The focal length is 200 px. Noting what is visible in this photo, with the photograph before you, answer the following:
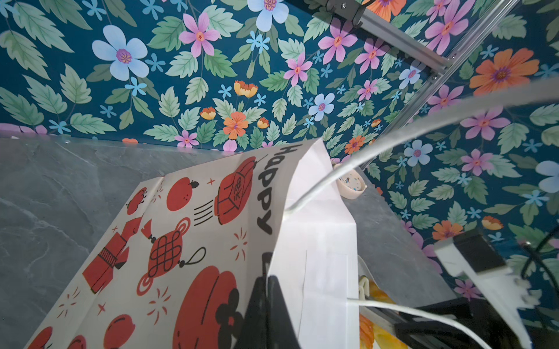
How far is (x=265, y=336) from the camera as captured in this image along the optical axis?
61 millimetres

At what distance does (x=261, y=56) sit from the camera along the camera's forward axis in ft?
1.46

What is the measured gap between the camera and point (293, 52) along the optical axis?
0.46 m

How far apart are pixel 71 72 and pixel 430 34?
0.84 meters

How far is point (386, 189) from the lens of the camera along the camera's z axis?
2.574 ft

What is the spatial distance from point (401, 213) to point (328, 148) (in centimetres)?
36.0

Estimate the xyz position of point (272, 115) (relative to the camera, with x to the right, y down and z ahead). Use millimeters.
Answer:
(13, -168, 566)

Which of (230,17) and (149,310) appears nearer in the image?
(149,310)

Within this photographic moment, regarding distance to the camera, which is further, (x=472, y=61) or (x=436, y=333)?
(x=472, y=61)

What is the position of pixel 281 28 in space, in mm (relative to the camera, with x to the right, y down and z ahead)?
(28, -299, 417)

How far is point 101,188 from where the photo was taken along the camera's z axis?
0.37m

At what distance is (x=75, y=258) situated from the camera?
293mm

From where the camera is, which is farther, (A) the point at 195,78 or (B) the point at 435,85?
(B) the point at 435,85

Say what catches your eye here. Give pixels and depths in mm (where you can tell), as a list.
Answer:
- red box motif (233, 193)
- paper bag (169, 241): 162 mm

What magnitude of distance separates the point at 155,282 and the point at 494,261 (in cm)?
30.2

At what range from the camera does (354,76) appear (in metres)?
0.56

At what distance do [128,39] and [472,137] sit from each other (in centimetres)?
88.7

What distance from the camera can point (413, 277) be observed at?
0.53m
